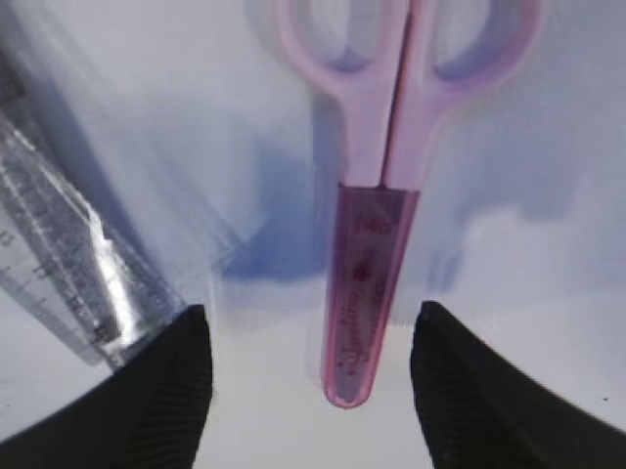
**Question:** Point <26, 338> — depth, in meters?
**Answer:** 0.135 m.

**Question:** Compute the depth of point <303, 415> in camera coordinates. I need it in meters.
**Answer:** 0.149 m.

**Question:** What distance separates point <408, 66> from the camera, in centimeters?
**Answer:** 9.9 cm.

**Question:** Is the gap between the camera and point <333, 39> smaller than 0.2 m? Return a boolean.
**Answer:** True

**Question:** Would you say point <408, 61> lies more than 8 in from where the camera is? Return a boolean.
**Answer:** False

